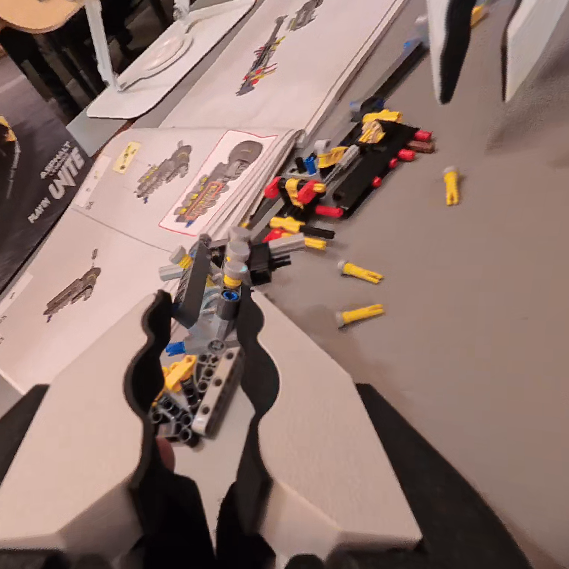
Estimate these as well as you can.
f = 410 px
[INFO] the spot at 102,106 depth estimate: 55.9 cm.
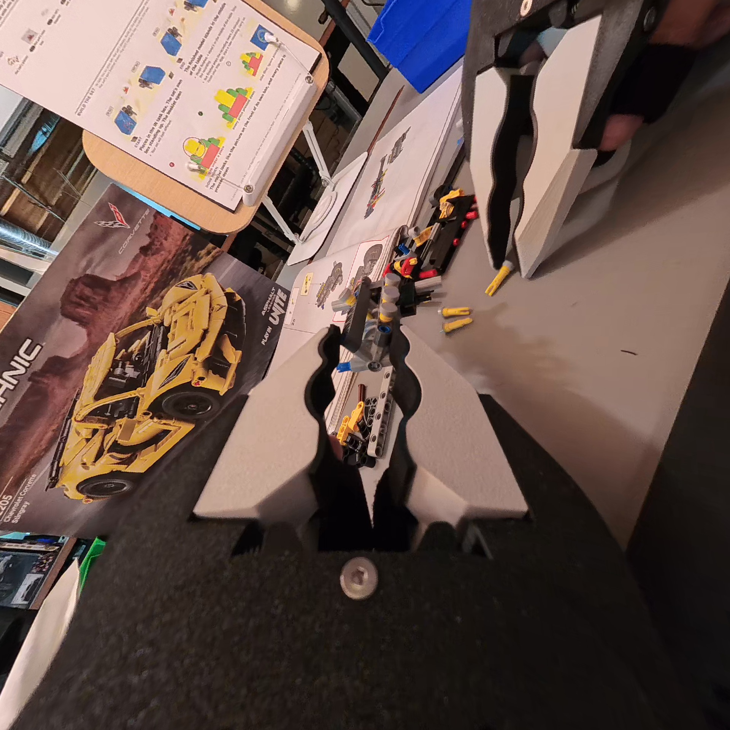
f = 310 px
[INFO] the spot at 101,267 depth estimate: 35.6 cm.
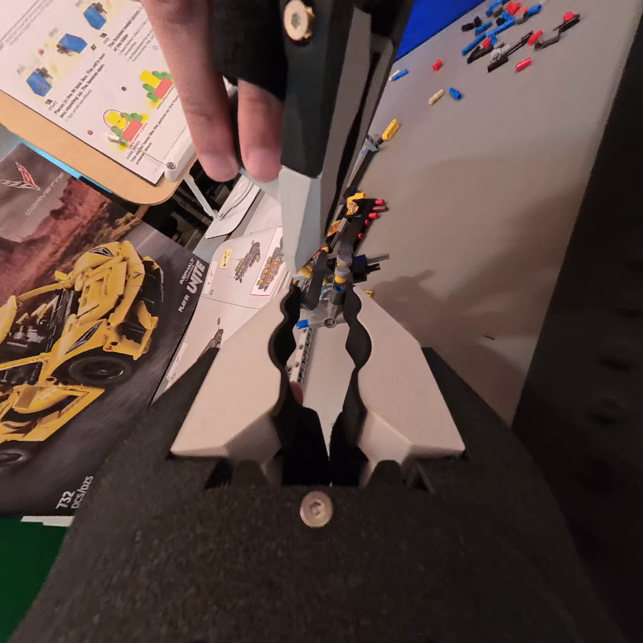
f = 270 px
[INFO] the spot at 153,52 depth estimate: 42.0 cm.
